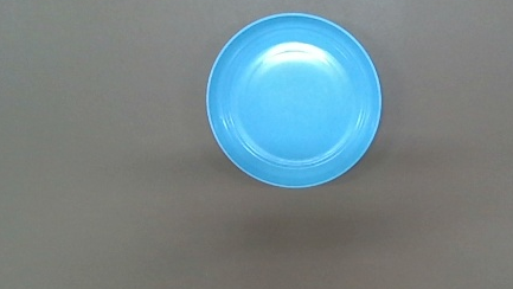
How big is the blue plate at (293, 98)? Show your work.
True size ≈ 19.8 cm
Edge pixels: (206, 100), (382, 100)
Size in the image = 382 - 206 = 176 px
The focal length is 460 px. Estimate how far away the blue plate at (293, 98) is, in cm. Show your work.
Depth = focal length * true size / size in the image = 460 * 19.8 / 176 = 51.8 cm
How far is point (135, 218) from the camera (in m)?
0.57
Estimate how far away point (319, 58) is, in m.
0.53
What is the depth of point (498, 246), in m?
0.59
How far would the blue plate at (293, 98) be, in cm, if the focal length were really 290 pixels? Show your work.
Depth = focal length * true size / size in the image = 290 * 19.8 / 176 = 32.6 cm
